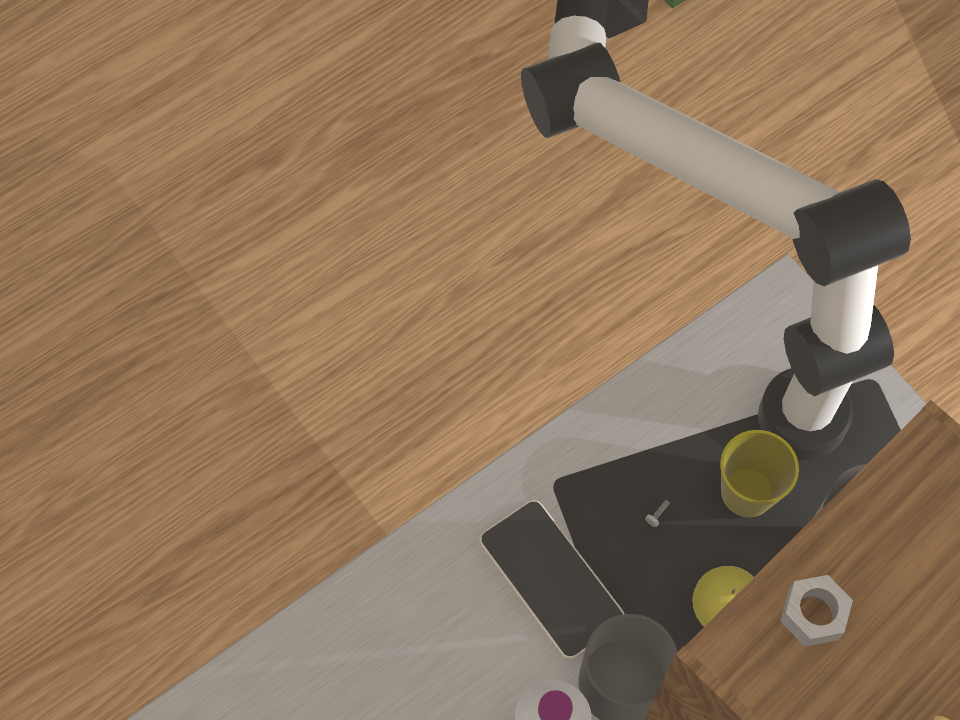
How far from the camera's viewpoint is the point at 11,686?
7.262ft

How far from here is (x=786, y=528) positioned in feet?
5.506

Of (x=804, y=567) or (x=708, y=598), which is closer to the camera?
(x=804, y=567)

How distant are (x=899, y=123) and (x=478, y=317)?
0.732 metres

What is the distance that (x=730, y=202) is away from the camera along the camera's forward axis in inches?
58.44

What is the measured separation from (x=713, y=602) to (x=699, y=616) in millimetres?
25

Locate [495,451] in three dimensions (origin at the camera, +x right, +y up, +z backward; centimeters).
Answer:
(2.2, -13.0, -235.1)

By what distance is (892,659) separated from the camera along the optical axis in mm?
1067

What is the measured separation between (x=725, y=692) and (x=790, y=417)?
25.89 inches

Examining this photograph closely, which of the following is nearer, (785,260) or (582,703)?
(582,703)

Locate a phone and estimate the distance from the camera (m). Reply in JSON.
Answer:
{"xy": [549, 577], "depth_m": 1.648}

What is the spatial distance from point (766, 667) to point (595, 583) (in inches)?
23.07

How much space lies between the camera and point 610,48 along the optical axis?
8.610 ft

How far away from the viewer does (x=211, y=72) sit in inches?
102.44

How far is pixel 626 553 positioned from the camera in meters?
1.667

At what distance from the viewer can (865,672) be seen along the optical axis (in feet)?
3.489

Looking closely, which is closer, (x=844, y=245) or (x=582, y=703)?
(x=844, y=245)

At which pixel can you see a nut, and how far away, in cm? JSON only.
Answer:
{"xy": [825, 593], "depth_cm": 107.0}

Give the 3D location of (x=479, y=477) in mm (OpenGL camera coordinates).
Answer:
(-1, -120, -1698)
